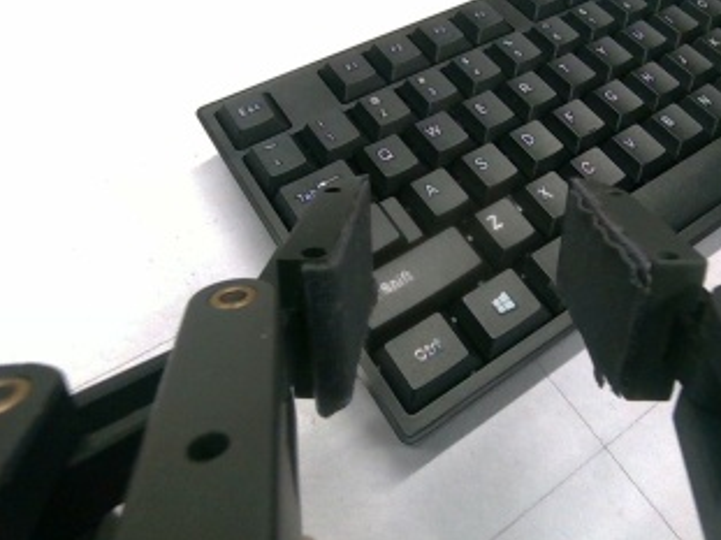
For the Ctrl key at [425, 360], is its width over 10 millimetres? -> yes
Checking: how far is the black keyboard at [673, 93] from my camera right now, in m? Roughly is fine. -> 0.18 metres
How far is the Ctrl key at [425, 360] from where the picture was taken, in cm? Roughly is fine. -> 12 centimetres
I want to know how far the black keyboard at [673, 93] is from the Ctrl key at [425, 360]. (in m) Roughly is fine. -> 0.13 metres
